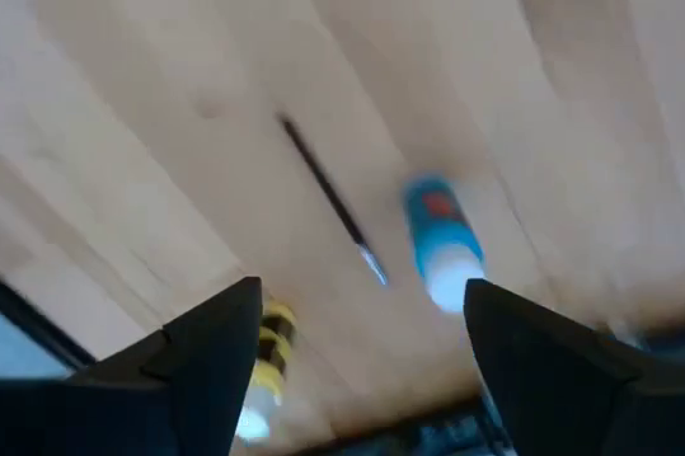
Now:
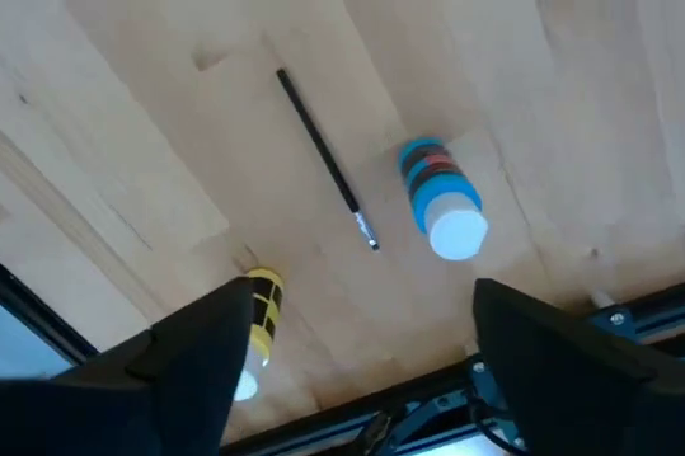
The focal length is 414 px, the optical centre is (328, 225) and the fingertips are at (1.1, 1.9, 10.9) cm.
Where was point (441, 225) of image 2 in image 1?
[439, 277]
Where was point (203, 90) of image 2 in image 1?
[208, 135]
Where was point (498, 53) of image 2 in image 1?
[499, 93]
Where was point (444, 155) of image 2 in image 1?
[445, 198]
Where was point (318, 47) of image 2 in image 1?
[318, 92]
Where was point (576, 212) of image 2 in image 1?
[586, 241]
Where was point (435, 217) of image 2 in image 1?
[433, 266]
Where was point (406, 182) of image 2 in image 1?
[409, 220]
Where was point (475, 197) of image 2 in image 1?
[474, 245]
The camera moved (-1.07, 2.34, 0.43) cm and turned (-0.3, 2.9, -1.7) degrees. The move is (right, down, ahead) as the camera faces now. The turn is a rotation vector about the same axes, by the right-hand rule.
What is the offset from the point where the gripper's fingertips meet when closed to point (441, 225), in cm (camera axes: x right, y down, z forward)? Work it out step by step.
Match in image 1: (439, 277)
Lens distortion: small
Without the rotation = (439, 277) rotated by (0.3, -2.9, 1.7) degrees = (415, 277)
Disparity in y = 277 - 225 = 52 px
Pixels from centre = 277 - 225 = 52 px
Depth = (focal length * move down - pixels from centre * move ahead) / disparity = (414 * 2.34 - 52 * 0.43) / 52 = (968.76 - 22.36) / 52 = 946.4 / 52 = 18.2 cm
Right of the camera = (x - centre x) * depth / focal length = (441 - 328) * 18.2 / 414 = 5.0 cm
Down from the camera = (y - centre y) * depth / focal length = (225 - 225) * 18.2 / 414 = 0.0 cm
Offset = (right, down, depth) - fingertips = (5.0, 0.0, 18.2) - (1.1, 1.9, 10.9) = (3.9, -1.9, 7.3) cm
Is that point where the fingertips would close? no
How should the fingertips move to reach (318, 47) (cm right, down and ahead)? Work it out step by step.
Match in image 1: (318, 92)
Lens distortion: small
Without the rotation = (318, 92) rotated by (0.3, -2.9, 1.7) degrees = (301, 89)
Disparity in y = 89 - 47 = 42 px
Pixels from centre = 89 - 225 = -136 px
Depth = (focal length * move down - pixels from centre * move ahead) / disparity = (414 * 2.34 - (-136) * 0.43) / 42 = (968.76 - (-58.48)) / 42 = 1027.24 / 42 = 24.5 cm
Right of the camera = (x - centre x) * depth / focal length = (318 - 328) * 24.5 / 414 = -0.6 cm
Down from the camera = (y - centre y) * depth / focal length = (47 - 225) * 24.5 / 414 = -10.5 cm
Offset = (right, down, depth) - fingertips = (-0.6, -10.5, 24.5) - (1.1, 1.9, 10.9) = (-1.7, -12.4, 13.6) cm
Is that point where the fingertips would close? no
